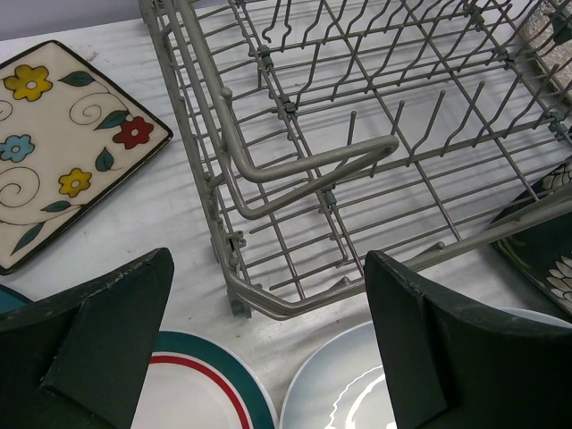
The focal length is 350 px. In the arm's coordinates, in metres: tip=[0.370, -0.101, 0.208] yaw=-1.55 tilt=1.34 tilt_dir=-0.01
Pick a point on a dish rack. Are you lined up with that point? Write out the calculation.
Dish rack: pixel (349, 127)
Where the gripper would land if lowered vertically: (260, 283)
Error right in the picture ≈ 0.106 m
Error up in the picture ≈ 0.229 m
Picture right, in the arm's axes = (cos(yaw), sin(yaw)) = (cos(-1.55), sin(-1.55)) = (0.021, -1.000)
Picture up, in the arm's axes = (-sin(yaw), cos(yaw)) = (1.000, 0.021)
Move = error right × picture right + error up × picture up = 0.106 × (0.021, -1.000) + 0.229 × (1.000, 0.021) = (0.231, -0.101) m
Target = tip + move = (0.370, -0.101) + (0.231, -0.101) = (0.601, -0.202) m
Distance to move = √(0.231² + (-0.101)²) = 0.252 m
Lined up (within 0.02 m)? 0.252 ≥ 0.02, so no
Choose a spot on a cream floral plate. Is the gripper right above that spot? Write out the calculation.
Cream floral plate: pixel (76, 134)
Where the gripper would land if lowered vertically: (260, 283)
Error right in the picture ≈ -0.199 m
Error up in the picture ≈ 0.194 m
Picture right, in the arm's axes = (cos(yaw), sin(yaw)) = (cos(-1.55), sin(-1.55)) = (0.021, -1.000)
Picture up, in the arm's axes = (-sin(yaw), cos(yaw)) = (1.000, 0.021)
Move = error right × picture right + error up × picture up = -0.199 × (0.021, -1.000) + 0.194 × (1.000, 0.021) = (0.190, 0.203) m
Target = tip + move = (0.370, -0.101) + (0.190, 0.203) = (0.560, 0.102) m
Distance to move = √(0.190² + 0.203²) = 0.278 m
Lined up (within 0.02 m)? 0.278 ≥ 0.02, so no
